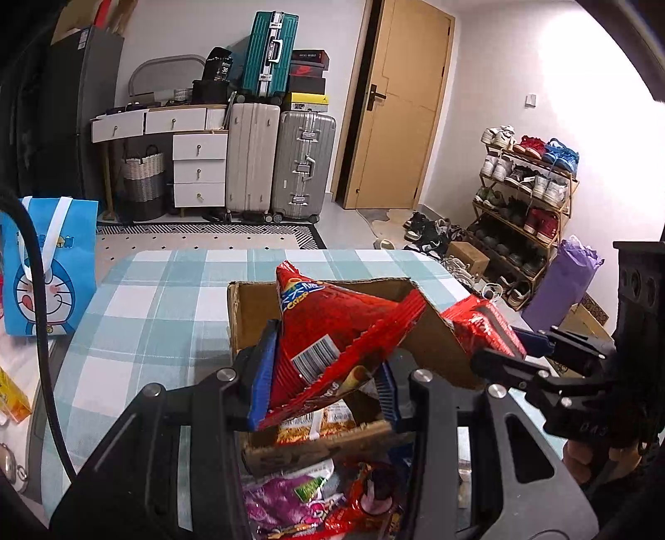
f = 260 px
The point at (x=200, y=163) and the point at (x=221, y=334): which of them is farther from the lens? point at (x=200, y=163)
Camera distance of the point at (x=182, y=399) in centimetres? No need to be exact. 6
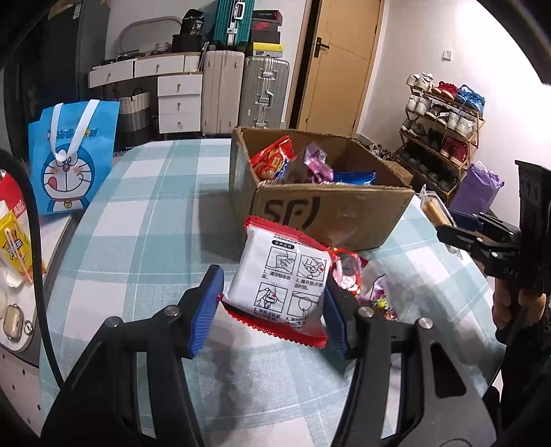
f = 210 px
The point at (x=218, y=329) and the point at (x=227, y=200): which of them is farther from the lens? point at (x=227, y=200)
Camera distance of the point at (x=158, y=176) in centimetres? No need to be exact. 45
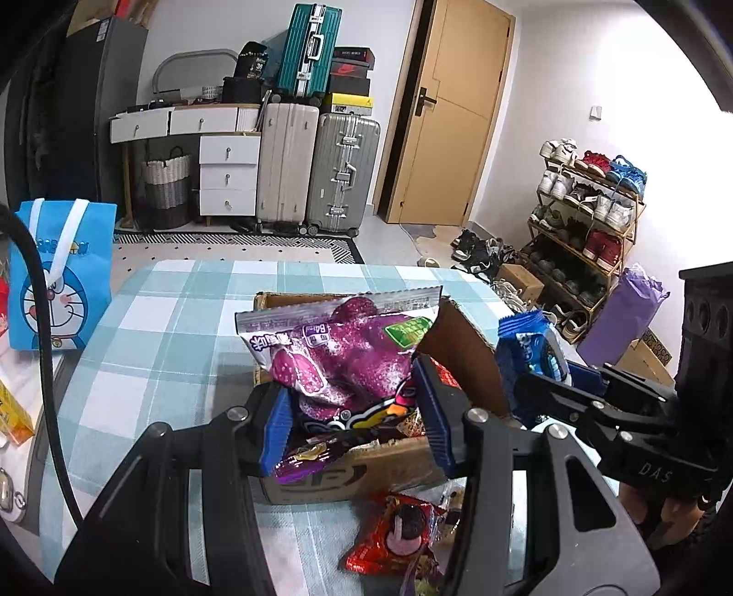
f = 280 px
The point at (x=520, y=122) and the point at (x=331, y=433): which of them is farther from the lens? point at (x=520, y=122)
Camera distance of the point at (x=190, y=274) in centimetres? No need to be exact. 52
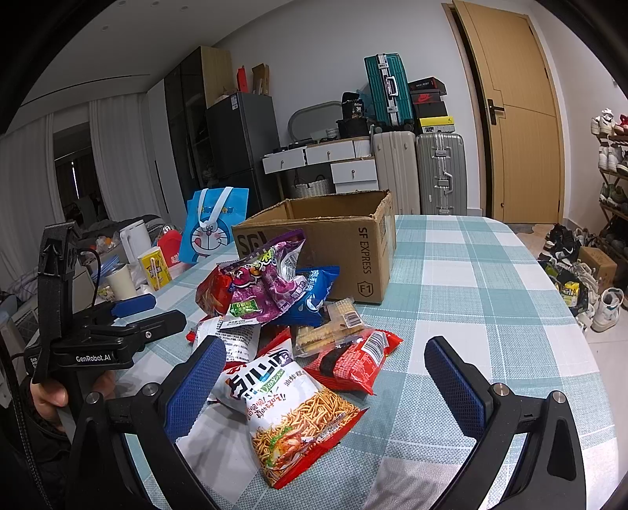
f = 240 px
The point at (x=172, y=272) and the point at (x=507, y=164): which of them is farther from the lens? point at (x=507, y=164)
Camera distance of the point at (x=496, y=133) in centimetres? No need to be exact. 195
